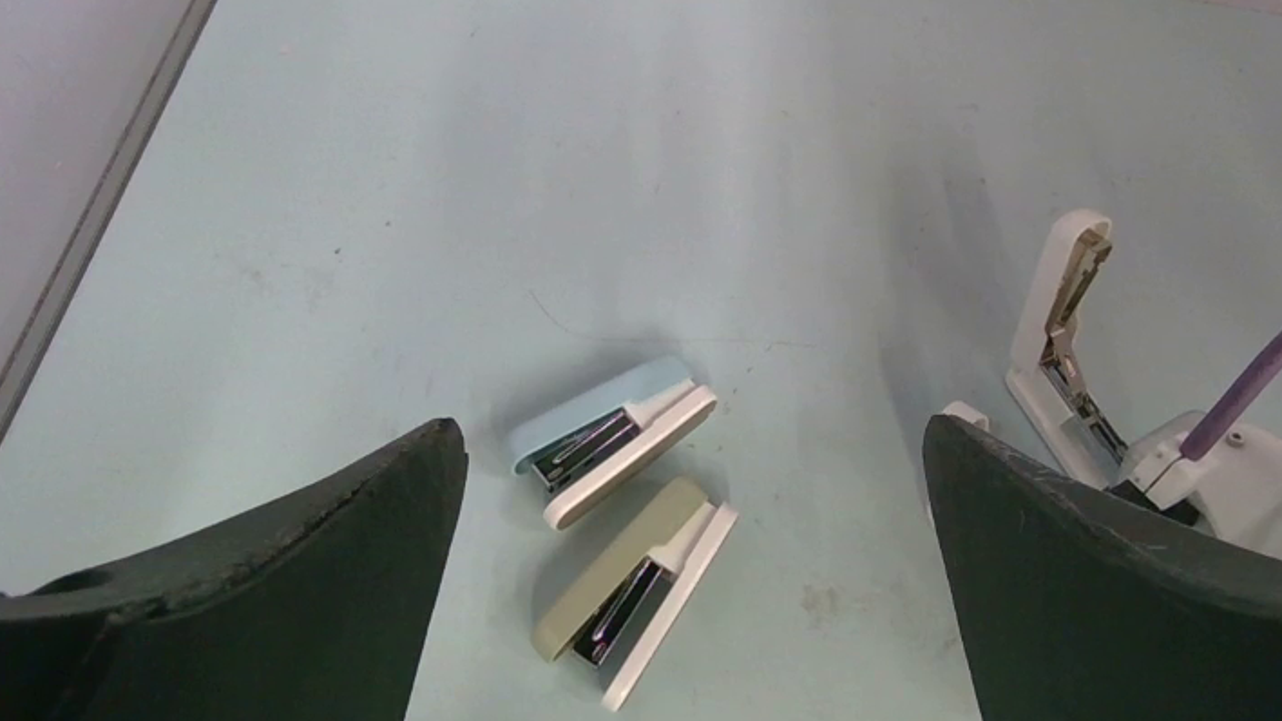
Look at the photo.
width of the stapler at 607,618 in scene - 44 mm
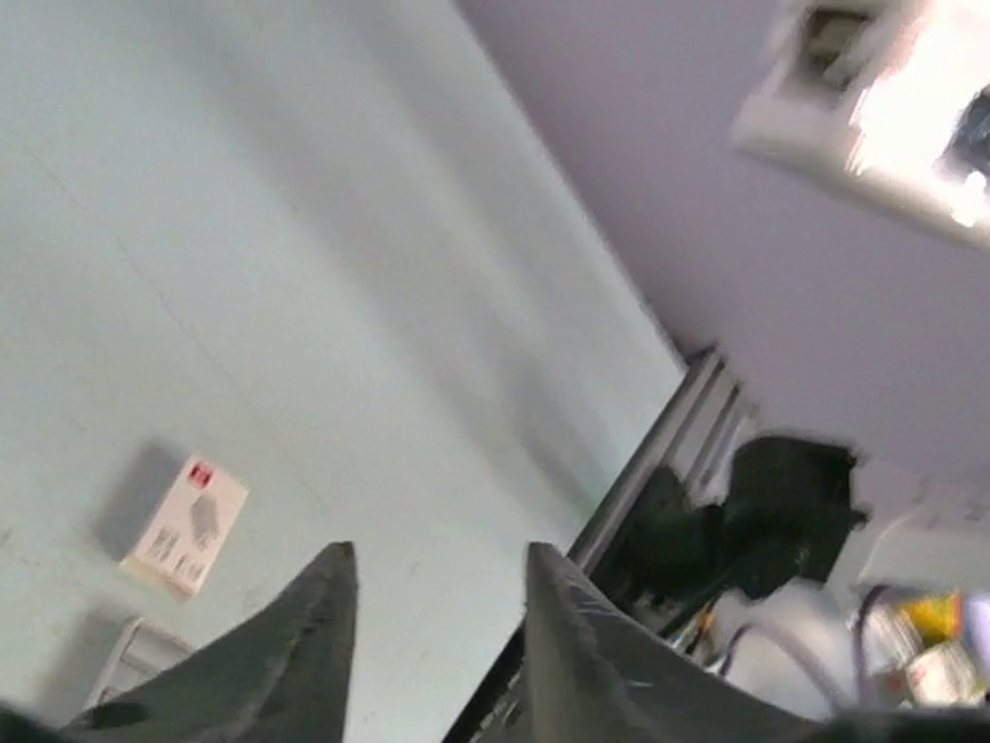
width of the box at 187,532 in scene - 30 mm
